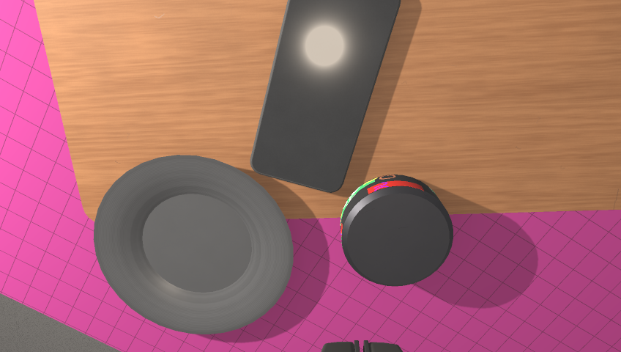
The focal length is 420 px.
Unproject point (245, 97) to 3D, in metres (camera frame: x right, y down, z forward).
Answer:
(-0.050, -0.060, 0.325)

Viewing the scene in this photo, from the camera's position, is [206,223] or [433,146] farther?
[206,223]

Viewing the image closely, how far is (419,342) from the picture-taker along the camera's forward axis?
393mm

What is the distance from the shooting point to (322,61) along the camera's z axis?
1.008ft

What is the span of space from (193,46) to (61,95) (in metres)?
0.113

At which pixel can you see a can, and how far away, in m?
(395, 230), 0.319 m

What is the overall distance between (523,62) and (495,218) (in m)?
0.125

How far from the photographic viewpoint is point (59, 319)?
0.399 metres

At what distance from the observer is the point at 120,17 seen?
1.016 ft

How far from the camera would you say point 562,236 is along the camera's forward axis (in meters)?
0.354

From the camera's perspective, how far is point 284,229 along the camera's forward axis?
344 millimetres

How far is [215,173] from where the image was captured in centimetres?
33.3

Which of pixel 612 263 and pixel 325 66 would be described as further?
pixel 612 263

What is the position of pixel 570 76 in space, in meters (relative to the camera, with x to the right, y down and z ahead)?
(0.191, -0.073, 0.312)

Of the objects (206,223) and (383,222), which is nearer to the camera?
(383,222)

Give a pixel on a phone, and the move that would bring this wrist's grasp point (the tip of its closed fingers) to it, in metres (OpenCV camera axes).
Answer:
[321, 89], offset (-0.003, -0.102, 0.221)

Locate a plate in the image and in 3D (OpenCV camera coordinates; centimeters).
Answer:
(193, 244), at (-10.0, 5.9, 36.4)

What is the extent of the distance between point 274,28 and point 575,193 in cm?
27.0

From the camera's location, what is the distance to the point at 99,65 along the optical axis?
0.322 m
